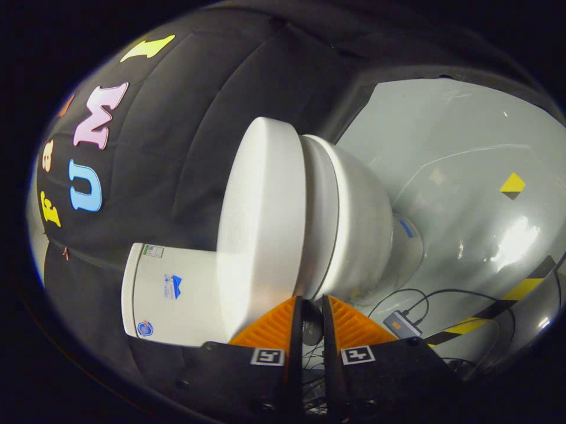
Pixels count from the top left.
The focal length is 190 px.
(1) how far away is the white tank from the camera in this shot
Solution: around 41.2cm
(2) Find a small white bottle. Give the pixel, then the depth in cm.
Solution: small white bottle not found
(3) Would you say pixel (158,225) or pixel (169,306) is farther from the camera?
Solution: pixel (158,225)
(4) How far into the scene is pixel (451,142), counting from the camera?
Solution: around 28.1cm
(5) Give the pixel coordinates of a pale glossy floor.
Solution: (460,176)
